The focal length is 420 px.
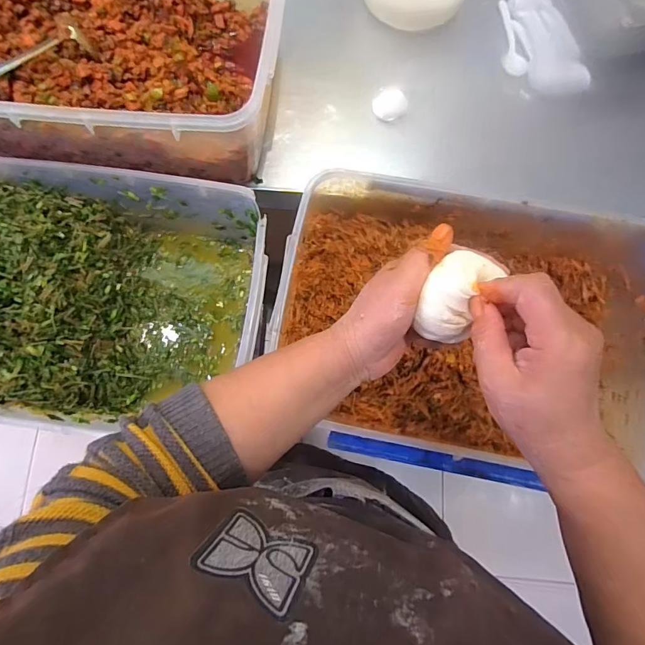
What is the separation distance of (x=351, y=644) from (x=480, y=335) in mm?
187

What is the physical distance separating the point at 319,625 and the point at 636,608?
19.9cm

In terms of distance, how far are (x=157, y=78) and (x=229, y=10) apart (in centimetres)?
17.4

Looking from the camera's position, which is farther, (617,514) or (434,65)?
(434,65)

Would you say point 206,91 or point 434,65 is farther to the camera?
point 434,65

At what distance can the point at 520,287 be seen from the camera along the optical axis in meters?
0.266

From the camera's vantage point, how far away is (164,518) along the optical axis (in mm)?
205

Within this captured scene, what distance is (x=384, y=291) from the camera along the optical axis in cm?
30.2

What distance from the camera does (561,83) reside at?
0.579 m

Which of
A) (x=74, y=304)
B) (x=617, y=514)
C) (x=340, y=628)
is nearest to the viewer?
(x=340, y=628)

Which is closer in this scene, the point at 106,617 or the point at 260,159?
the point at 106,617

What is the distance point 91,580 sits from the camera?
0.530 feet

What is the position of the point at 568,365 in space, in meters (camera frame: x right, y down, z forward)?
(0.134, 0.023, 0.251)

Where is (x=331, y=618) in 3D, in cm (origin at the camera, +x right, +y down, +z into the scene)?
(0.2, 12.5, 18.7)

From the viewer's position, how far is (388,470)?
1339 mm

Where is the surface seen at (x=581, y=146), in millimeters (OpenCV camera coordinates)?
(354, -246, 614)

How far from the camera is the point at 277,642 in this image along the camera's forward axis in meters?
0.170

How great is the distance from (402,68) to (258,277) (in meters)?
0.405

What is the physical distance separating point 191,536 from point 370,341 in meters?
0.168

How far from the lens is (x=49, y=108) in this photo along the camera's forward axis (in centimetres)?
38.9

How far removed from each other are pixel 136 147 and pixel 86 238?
5.99 inches

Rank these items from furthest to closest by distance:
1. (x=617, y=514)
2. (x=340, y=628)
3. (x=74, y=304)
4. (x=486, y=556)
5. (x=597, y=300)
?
(x=486, y=556) > (x=597, y=300) > (x=74, y=304) > (x=617, y=514) > (x=340, y=628)

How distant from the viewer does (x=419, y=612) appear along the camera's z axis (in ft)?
0.669
